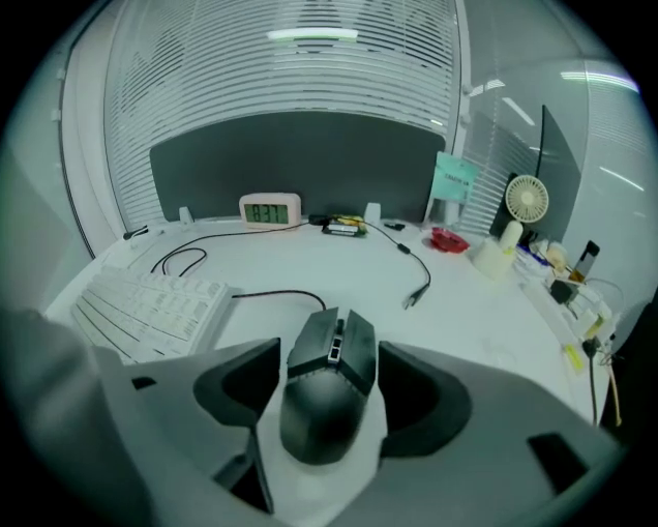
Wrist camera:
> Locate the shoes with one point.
The camera can't see the shoes from here.
> camera to the mouse distance pls
The mouse sits about 7.2 cm away.
